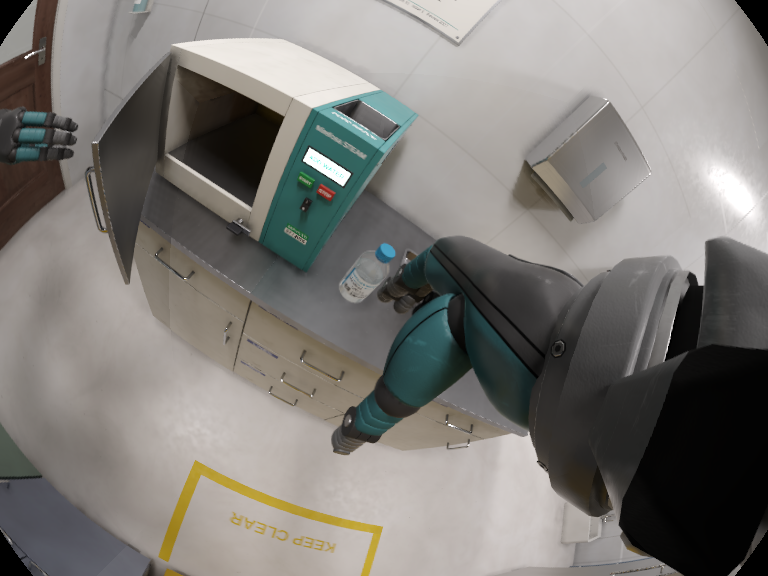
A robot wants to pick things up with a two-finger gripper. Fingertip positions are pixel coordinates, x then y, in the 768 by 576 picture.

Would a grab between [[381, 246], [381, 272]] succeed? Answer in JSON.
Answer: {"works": true}

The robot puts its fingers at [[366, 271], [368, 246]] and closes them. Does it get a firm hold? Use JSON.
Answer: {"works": false, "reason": "slips"}

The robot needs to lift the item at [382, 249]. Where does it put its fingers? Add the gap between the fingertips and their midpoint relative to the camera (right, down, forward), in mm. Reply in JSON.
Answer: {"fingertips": [[370, 249], [390, 267]], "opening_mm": 59, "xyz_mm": [-8, -64, 593]}

